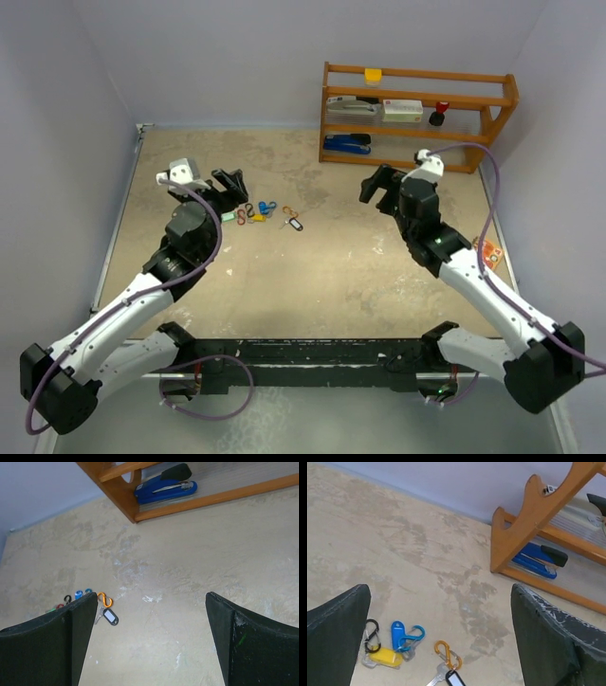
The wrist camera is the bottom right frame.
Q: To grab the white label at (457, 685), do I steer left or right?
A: right
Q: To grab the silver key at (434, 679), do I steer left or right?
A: left
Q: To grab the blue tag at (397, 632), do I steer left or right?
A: left
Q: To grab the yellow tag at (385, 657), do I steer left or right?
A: left
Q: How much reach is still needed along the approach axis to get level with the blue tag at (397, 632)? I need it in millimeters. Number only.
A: 109
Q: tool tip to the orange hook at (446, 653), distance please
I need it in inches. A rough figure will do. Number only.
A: 13
